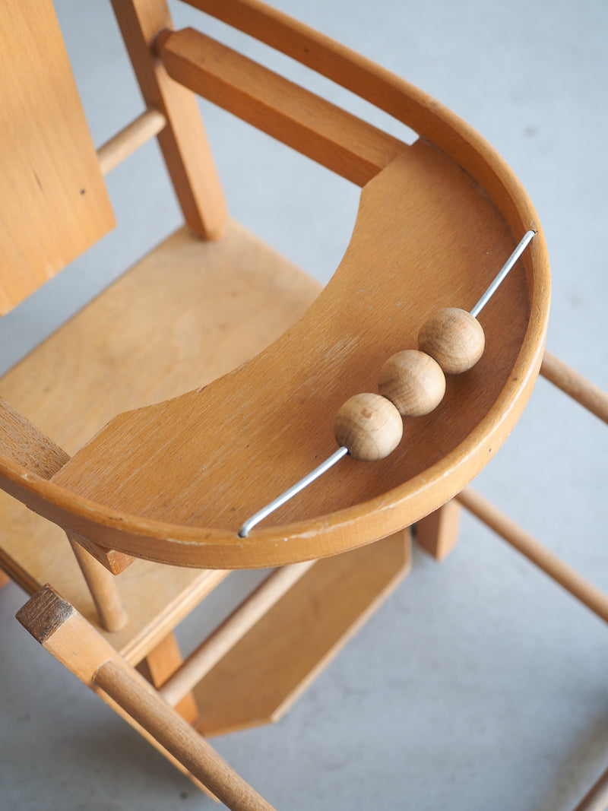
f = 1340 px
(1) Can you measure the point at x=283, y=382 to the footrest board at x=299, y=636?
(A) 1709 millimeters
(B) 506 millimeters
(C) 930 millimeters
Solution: (B)
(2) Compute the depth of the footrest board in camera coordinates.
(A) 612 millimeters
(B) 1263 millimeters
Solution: (B)
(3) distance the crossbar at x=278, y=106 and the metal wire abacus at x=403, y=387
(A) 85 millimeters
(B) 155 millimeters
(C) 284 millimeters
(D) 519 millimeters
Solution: (C)
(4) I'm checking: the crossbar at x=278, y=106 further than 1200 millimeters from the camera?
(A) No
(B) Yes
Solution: (A)
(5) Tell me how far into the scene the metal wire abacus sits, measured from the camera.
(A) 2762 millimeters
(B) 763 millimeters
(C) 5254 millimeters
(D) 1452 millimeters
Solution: (B)
